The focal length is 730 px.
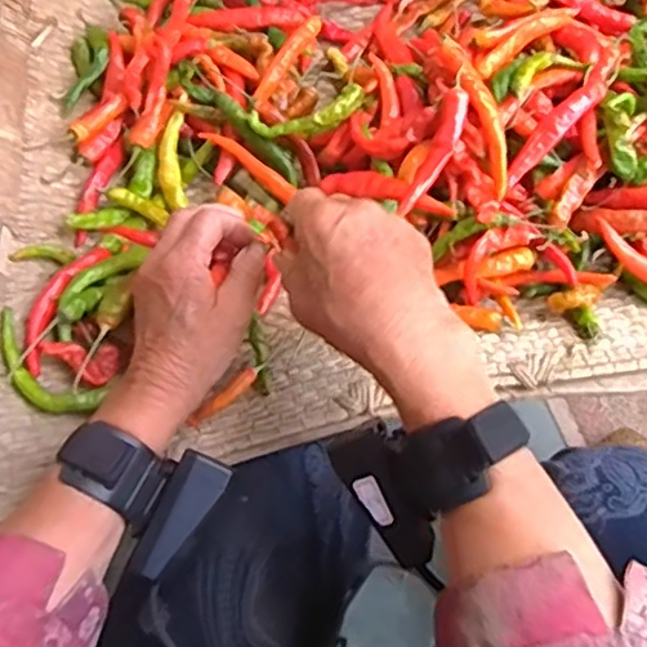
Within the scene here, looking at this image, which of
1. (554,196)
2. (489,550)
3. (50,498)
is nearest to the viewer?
(489,550)

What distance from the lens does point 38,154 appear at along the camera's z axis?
0.531 m

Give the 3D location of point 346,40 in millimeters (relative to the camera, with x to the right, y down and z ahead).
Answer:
(21, -250, 613)

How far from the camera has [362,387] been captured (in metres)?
0.481

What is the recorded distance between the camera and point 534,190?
503mm

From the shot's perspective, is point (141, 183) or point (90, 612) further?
point (141, 183)

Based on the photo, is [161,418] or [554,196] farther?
[554,196]

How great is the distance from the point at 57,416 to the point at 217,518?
117 millimetres

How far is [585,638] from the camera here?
298 millimetres

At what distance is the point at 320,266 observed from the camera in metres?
0.373

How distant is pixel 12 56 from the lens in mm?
532

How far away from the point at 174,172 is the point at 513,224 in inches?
10.04

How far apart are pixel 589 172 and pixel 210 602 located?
365 millimetres

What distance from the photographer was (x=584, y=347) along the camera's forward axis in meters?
0.495

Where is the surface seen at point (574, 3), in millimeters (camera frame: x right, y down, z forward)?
(204, -262, 556)

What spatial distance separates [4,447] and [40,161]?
0.207 meters

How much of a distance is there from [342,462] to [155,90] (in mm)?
325

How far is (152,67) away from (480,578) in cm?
41.6

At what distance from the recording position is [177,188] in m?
0.550

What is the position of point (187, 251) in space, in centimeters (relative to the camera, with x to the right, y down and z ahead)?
(-7.9, -4.6, 43.6)

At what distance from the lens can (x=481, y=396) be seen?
0.344 metres

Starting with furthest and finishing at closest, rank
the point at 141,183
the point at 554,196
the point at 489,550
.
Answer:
1. the point at 141,183
2. the point at 554,196
3. the point at 489,550

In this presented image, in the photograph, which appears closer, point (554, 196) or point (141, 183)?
point (554, 196)
